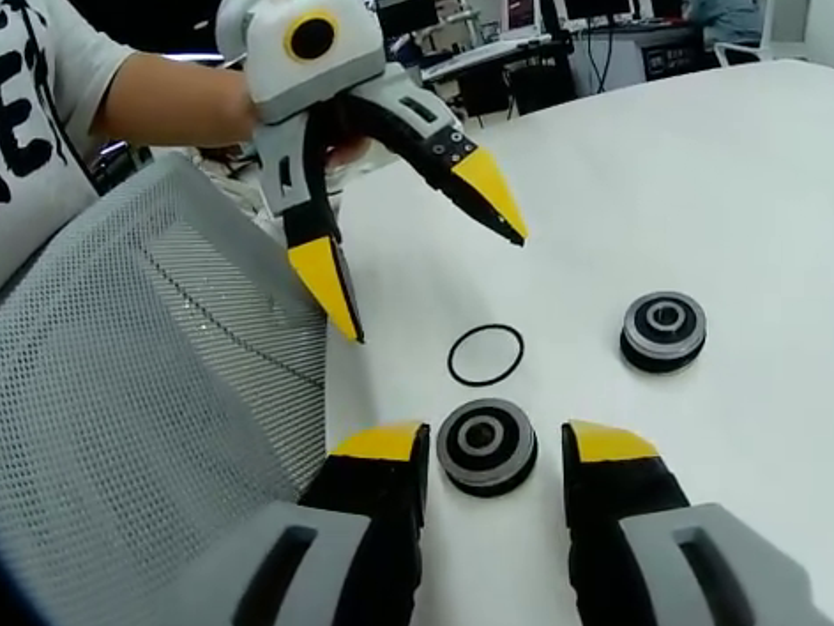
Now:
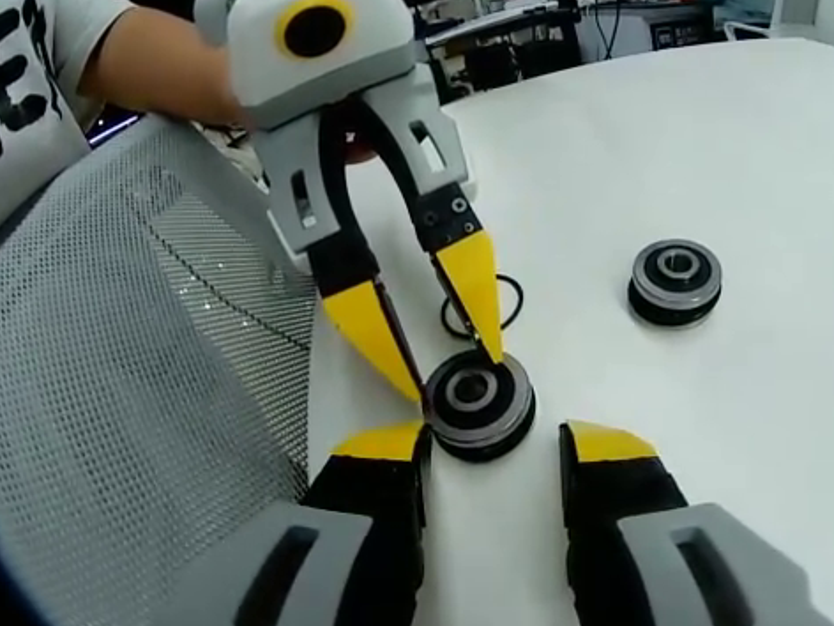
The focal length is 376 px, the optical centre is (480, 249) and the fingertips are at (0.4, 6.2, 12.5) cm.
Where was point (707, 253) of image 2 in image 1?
[693, 304]
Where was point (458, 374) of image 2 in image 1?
[468, 421]
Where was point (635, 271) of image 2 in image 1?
[626, 322]
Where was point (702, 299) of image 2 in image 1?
[688, 349]
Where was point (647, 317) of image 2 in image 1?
[638, 365]
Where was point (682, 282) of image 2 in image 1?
[670, 333]
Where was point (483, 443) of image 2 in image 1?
[491, 483]
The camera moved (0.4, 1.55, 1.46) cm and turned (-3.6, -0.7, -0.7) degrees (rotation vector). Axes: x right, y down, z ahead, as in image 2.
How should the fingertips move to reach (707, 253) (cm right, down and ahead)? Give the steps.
In image 1: (693, 304)
Lens distortion: too large to triangulate
Estimated depth ≈ 14.6 cm
Right of the camera ≈ 10.1 cm
Down from the camera ≈ 0.2 cm
Offset = (right, down, depth) - fingertips = (10.1, 0.2, 14.6) - (0.4, 6.2, 12.5) = (9.7, -6.0, 2.1) cm
Between the fingers? no
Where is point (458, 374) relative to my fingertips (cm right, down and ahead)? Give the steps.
In image 1: (468, 421)
Lens distortion: too large to triangulate
Estimated depth ≈ 13.4 cm
Right of the camera = (x - centre x) · depth / focal length = (458 - 480) · 13.4 / 376 = -0.8 cm
Down from the camera = (y - centre y) · depth / focal length = (374 - 249) · 13.4 / 376 = 4.5 cm
Offset = (right, down, depth) - fingertips = (-0.8, 4.5, 13.4) - (0.4, 6.2, 12.5) = (-1.2, -1.7, 0.9) cm
Between the fingers? maybe
